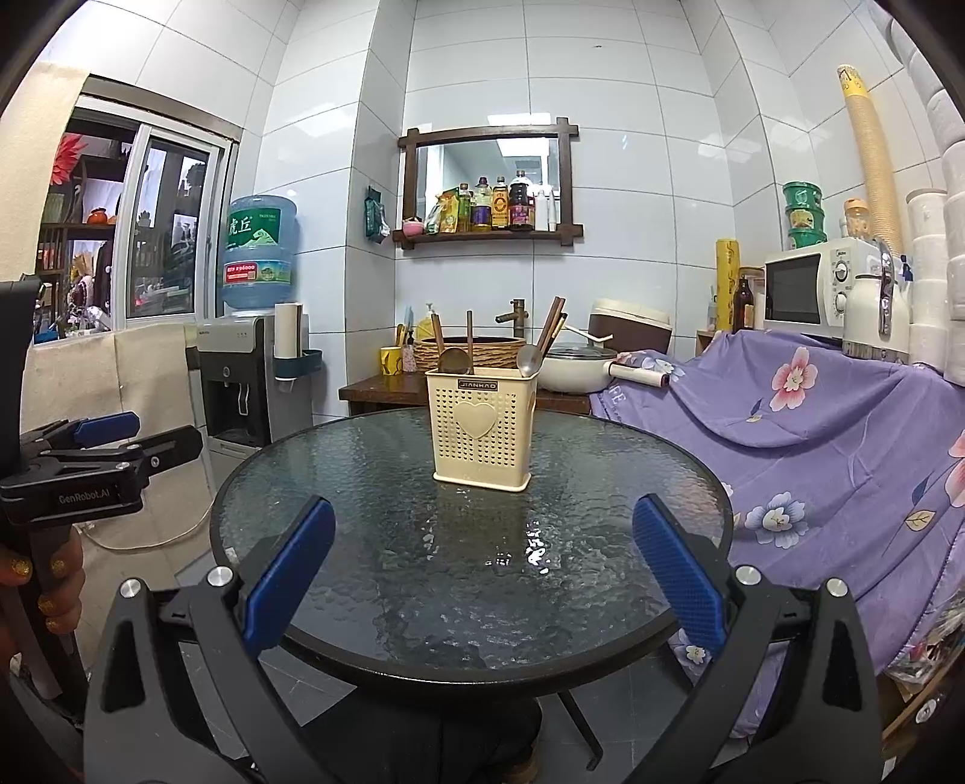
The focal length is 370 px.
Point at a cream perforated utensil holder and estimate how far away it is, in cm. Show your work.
Pixel: (480, 412)
Edge pixels: (431, 425), (531, 431)
Size in pixels = √((531 − 431)² + (431 − 425)²) = 100 px
Real size ≈ 13.8 cm
Distance = focal length × real size / size in pixels = 370 × 13.8 / 100 = 51.1 cm
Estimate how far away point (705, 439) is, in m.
0.787
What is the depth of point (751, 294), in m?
0.993
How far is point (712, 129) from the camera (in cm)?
114.2
